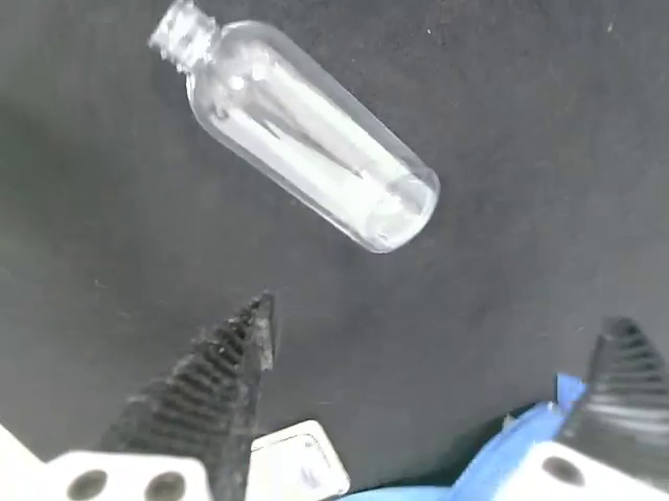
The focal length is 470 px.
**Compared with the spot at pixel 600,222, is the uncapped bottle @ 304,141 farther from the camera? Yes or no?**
No

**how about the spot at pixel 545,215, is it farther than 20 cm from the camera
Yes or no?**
Yes

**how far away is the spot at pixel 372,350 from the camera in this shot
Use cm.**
28.1

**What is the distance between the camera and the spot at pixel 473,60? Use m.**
0.203

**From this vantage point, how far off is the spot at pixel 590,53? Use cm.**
21.4

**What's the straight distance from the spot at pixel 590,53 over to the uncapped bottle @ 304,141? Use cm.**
13.6

